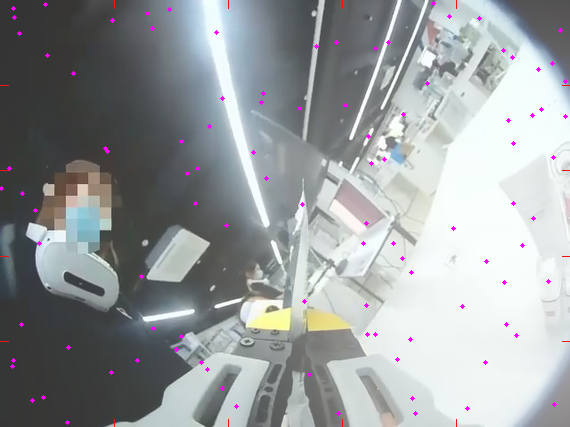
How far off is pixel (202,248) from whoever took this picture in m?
2.88 meters.
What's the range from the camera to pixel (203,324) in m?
4.83 meters.
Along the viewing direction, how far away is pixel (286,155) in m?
0.70 meters.
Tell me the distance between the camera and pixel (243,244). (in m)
4.45 meters.
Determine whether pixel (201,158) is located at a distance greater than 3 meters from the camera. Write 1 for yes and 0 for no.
0
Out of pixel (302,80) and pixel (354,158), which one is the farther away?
Pixel (354,158).
